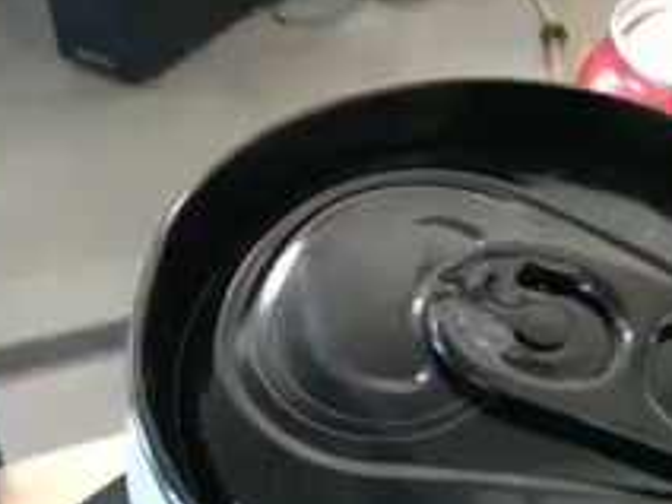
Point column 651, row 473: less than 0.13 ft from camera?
No.
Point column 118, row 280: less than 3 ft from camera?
No.
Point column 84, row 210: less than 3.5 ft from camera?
No.
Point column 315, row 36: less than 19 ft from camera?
Yes.
